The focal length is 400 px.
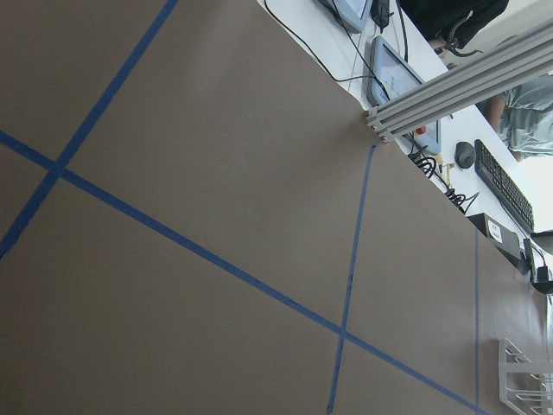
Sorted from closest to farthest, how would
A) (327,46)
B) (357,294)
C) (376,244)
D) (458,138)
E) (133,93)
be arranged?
1. (133,93)
2. (357,294)
3. (376,244)
4. (327,46)
5. (458,138)

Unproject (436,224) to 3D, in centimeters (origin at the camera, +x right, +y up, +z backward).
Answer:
(32.5, -3.0, -81.6)

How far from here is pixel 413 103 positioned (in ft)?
2.17

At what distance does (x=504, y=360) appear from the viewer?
2.758 ft

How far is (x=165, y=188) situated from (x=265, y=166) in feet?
0.50

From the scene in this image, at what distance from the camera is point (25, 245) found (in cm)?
32.6

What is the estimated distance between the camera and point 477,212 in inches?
48.97

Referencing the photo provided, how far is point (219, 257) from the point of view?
0.45m

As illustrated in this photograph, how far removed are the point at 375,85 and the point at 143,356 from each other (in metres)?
0.81

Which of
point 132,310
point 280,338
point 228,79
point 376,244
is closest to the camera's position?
point 132,310

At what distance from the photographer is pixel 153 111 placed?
0.44 meters

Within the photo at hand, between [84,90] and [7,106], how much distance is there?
72 millimetres

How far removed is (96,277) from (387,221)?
0.49m

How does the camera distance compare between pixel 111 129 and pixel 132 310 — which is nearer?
pixel 132 310

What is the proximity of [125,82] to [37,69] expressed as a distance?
0.273 ft

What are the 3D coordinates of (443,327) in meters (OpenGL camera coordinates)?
(0.304, -0.214, -0.732)

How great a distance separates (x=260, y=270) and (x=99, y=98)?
25.5 cm

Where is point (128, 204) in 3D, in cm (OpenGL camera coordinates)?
(-14.6, 0.5, -39.4)

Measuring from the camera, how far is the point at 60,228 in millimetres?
346

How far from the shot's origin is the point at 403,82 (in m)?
1.06

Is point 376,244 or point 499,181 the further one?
point 499,181

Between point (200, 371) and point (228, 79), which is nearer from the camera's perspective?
point (200, 371)

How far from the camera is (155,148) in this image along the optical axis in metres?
0.43
